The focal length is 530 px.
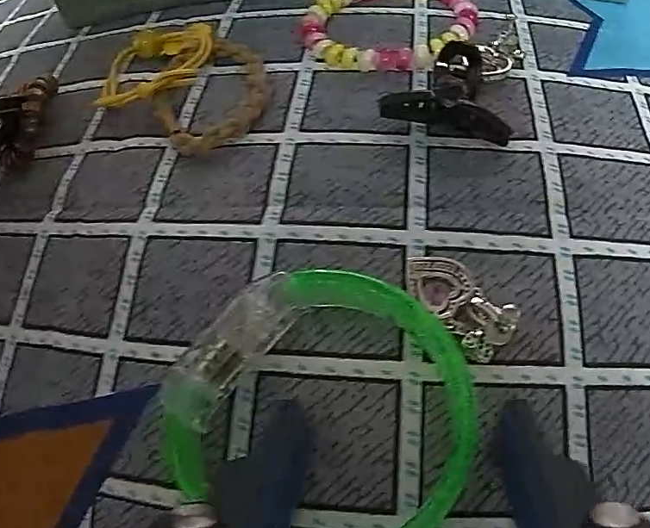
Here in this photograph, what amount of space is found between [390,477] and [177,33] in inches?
7.66

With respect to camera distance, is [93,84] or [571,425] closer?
[571,425]

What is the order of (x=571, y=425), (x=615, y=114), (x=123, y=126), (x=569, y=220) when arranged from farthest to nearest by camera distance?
1. (x=123, y=126)
2. (x=615, y=114)
3. (x=569, y=220)
4. (x=571, y=425)

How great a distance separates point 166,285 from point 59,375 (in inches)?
1.74

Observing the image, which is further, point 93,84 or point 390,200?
point 93,84

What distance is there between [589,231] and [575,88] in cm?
6.7

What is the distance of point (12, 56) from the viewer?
24.5 cm

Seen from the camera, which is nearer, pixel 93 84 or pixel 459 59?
pixel 459 59

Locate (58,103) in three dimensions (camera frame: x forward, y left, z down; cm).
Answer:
(21.1, 12.3, -7.2)

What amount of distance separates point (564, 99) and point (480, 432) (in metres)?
0.126

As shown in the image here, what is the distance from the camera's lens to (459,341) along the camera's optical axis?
0.435ft

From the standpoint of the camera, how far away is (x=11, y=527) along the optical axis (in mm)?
122

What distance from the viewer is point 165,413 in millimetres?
122

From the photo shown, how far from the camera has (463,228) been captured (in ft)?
0.495

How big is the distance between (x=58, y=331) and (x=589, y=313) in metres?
0.159

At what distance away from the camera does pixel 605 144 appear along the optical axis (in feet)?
0.529

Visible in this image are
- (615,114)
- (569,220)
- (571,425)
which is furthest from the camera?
(615,114)

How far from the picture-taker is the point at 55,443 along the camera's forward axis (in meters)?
0.134

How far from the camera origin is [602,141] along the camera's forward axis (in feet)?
0.532

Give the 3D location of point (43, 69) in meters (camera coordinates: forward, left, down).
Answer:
(0.230, 0.146, -0.098)

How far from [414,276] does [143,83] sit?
133mm

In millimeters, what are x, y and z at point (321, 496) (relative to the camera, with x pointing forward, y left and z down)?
(120, 2, 56)

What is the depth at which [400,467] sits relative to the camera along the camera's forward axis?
0.396 ft
